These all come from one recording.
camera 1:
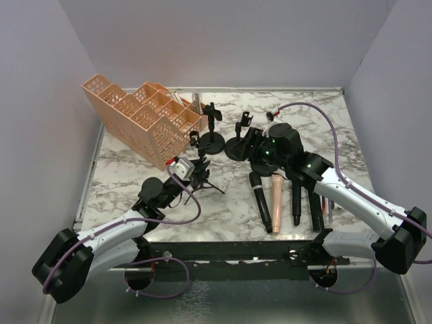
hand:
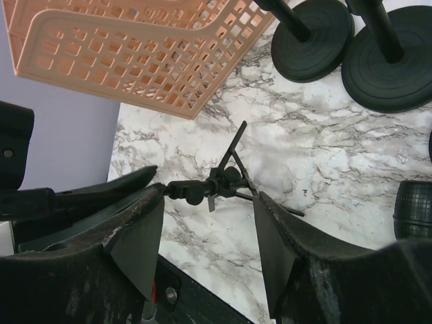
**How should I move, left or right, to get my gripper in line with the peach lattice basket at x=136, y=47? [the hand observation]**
left

